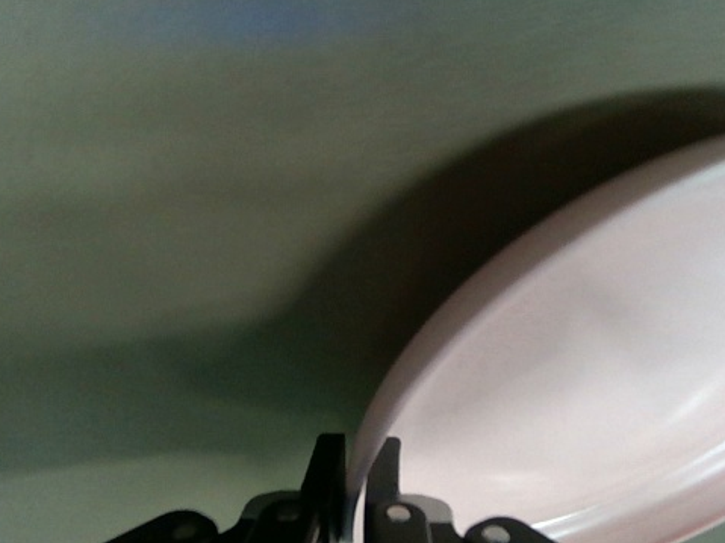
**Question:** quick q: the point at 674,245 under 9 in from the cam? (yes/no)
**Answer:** yes

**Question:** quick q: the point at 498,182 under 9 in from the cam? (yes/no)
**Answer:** yes

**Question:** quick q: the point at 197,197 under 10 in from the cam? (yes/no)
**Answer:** yes

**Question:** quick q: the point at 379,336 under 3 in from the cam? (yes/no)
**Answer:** no

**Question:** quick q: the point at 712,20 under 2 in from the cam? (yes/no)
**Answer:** no

